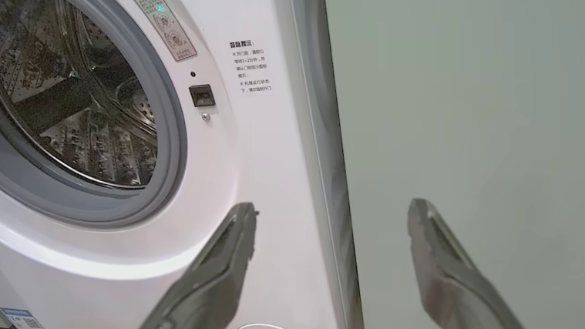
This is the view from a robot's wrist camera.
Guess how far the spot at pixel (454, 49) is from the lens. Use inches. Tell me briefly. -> In camera coordinates, the spot at pixel (454, 49) has a depth of 12.1 inches.
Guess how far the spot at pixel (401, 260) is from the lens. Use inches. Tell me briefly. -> In camera coordinates, the spot at pixel (401, 260) has a depth of 17.7 inches.
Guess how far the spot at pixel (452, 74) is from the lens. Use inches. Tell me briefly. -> In camera coordinates, the spot at pixel (452, 74) has a depth of 12.6 inches.
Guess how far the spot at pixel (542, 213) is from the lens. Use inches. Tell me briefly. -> In camera coordinates, the spot at pixel (542, 213) has a depth of 14.9 inches.
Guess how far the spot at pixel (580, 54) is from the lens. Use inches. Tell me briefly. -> In camera coordinates, the spot at pixel (580, 54) has a depth of 11.4 inches.
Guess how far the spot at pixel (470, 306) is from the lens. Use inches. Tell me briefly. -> In camera coordinates, the spot at pixel (470, 306) has a depth of 2.8 inches.
